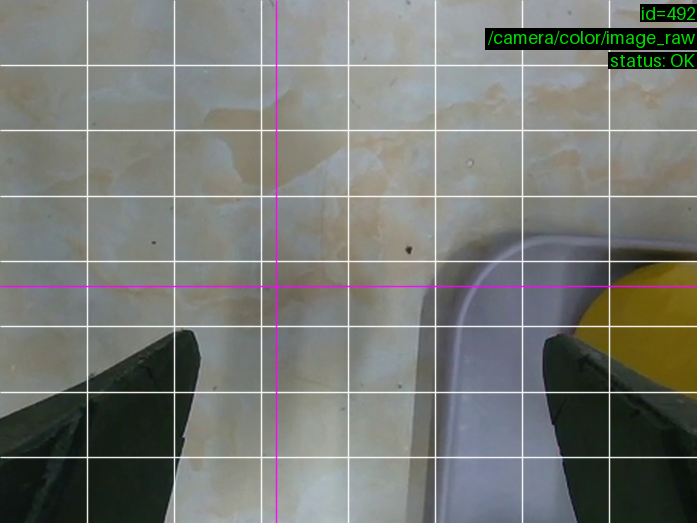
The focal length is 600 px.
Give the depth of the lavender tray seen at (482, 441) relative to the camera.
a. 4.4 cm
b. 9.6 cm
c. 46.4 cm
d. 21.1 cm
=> d
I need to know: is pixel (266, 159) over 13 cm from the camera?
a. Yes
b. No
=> a
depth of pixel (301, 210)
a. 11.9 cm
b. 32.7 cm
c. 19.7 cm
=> c
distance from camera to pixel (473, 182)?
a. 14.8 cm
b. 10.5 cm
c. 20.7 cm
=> c
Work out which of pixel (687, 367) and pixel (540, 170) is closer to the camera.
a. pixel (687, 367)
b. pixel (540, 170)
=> a
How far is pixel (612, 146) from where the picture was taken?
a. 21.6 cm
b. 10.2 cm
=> a
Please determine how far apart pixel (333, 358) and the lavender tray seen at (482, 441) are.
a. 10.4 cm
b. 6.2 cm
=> b
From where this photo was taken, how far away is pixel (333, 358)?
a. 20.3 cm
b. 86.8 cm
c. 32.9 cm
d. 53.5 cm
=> a
